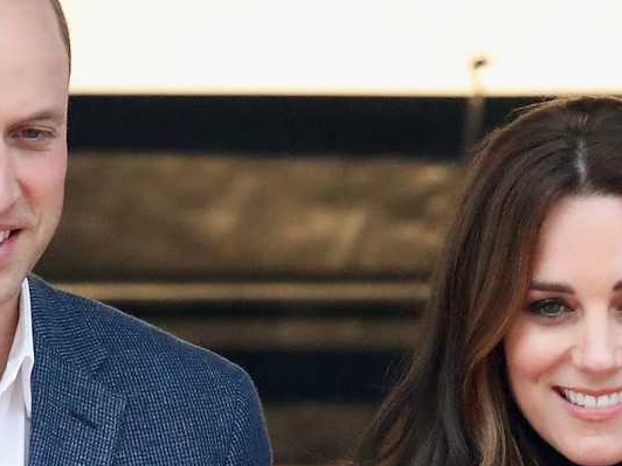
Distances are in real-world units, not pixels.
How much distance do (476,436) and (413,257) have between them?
4080 mm

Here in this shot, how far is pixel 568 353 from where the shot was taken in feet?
16.7

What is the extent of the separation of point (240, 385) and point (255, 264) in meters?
4.23

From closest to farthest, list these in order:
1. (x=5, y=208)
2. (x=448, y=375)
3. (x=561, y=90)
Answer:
1. (x=5, y=208)
2. (x=448, y=375)
3. (x=561, y=90)

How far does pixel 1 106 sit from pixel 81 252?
4.85 meters

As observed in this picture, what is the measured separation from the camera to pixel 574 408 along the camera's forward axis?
5127 millimetres

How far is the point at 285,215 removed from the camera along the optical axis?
9.42 m

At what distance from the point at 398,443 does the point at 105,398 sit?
0.79 meters

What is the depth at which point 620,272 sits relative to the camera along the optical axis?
16.3 feet

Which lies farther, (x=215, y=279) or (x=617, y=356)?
(x=215, y=279)

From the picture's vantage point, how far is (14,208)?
4.59m

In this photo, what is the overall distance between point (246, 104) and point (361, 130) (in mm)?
380

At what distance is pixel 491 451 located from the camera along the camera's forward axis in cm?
533

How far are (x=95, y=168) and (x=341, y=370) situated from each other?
1188mm

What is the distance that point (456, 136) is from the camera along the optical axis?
9052mm

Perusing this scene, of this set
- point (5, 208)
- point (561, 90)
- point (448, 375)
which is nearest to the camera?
point (5, 208)

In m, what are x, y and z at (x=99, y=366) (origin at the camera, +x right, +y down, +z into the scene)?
(-0.35, 0.22, 5.17)

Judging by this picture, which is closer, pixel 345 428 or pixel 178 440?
pixel 178 440

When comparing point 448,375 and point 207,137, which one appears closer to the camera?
point 448,375

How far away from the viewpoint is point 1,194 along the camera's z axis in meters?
4.51

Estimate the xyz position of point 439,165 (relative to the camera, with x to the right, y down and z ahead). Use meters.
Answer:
(0.38, -0.20, 9.21)

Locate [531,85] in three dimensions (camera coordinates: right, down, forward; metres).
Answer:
(0.62, -0.42, 8.82)

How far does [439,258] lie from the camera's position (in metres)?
5.54
